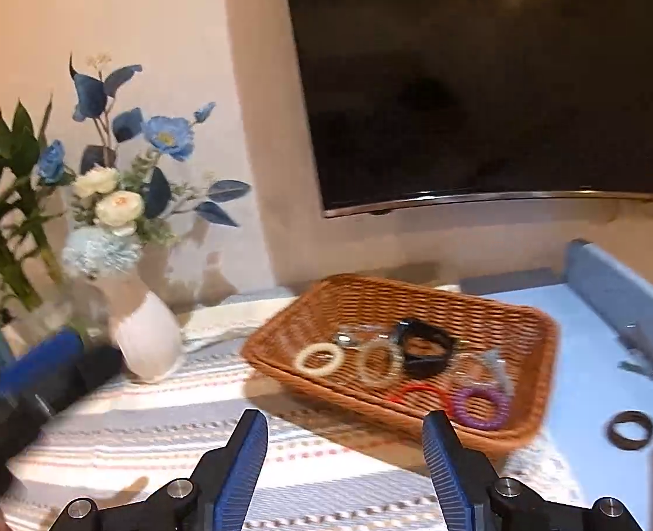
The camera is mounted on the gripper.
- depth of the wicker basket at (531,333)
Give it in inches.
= 12.8
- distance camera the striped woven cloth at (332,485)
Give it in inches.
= 10.3
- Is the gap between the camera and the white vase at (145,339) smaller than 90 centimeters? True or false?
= True
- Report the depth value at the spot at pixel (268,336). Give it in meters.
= 0.372
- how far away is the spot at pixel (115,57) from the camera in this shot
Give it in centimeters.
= 38.0
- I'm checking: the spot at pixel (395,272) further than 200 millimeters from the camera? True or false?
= True
